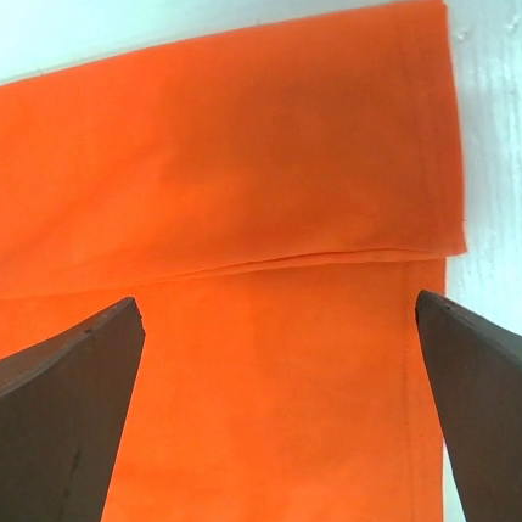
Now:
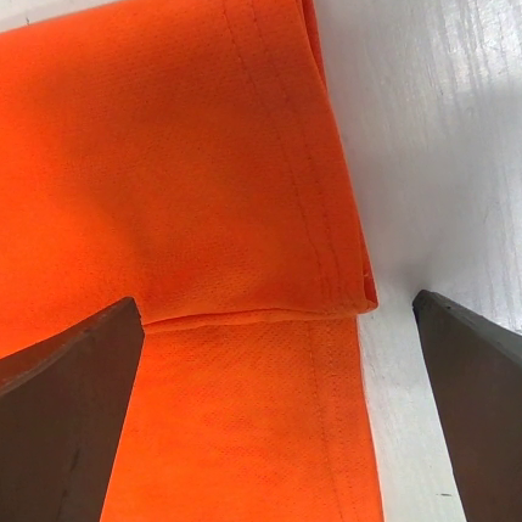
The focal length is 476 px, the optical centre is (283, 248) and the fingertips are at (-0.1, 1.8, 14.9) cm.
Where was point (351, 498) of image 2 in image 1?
[418, 431]
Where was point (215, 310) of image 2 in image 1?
[339, 250]
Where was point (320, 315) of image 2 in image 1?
[423, 254]
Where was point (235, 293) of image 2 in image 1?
[357, 237]
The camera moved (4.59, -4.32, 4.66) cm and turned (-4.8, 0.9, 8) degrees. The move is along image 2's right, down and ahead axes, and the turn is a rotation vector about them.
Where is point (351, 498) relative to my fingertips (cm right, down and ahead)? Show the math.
Same point in image 1: (418, 431)
Lens distortion: small
With the camera's turn undone = (418, 431) rotated by (4.8, -0.9, -8) degrees = (427, 367)
Shift in y = 367 - 498 = -131 px
Pixels from centre = 367 - 248 = 119 px
Depth = (focal length * move down - pixels from centre * move ahead) / shift = (476 * (-4.32) - 119 * 4.66) / (-131) = (-2056.32 - 554.54) / (-131) = -2610.86 / (-131) = 19.9 cm
Right of the camera = (x - centre x) * depth / focal length = (351 - 283) * 19.9 / 476 = 2.8 cm
Down from the camera = (y - centre y) * depth / focal length = (498 - 248) * 19.9 / 476 = 10.5 cm
Offset = (right, down, depth) - fingertips = (2.8, 10.5, 19.9) - (-0.1, 1.8, 14.9) = (2.9, 8.7, 5.0) cm
Would the fingertips close on that exact spot? no
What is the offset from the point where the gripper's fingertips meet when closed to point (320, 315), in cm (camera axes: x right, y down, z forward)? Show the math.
Same point in image 1: (423, 254)
Lens distortion: small
With the camera's turn undone = (423, 254) rotated by (4.8, -0.9, -8) degrees = (412, 195)
Shift in y = 195 - 315 = -120 px
Pixels from centre = 195 - 248 = -53 px
Depth = (focal length * move down - pixels from centre * move ahead) / shift = (476 * (-4.32) - (-53) * 4.66) / (-120) = (-2056.32 - (-246.98)) / (-120) = -1809.34 / (-120) = 15.1 cm
Right of the camera = (x - centre x) * depth / focal length = (320 - 283) * 15.1 / 476 = 1.2 cm
Down from the camera = (y - centre y) * depth / focal length = (315 - 248) * 15.1 / 476 = 2.1 cm
Offset = (right, down, depth) - fingertips = (1.2, 2.1, 15.1) - (-0.1, 1.8, 14.9) = (1.3, 0.3, 0.2) cm
Would the fingertips close on that exact spot? yes
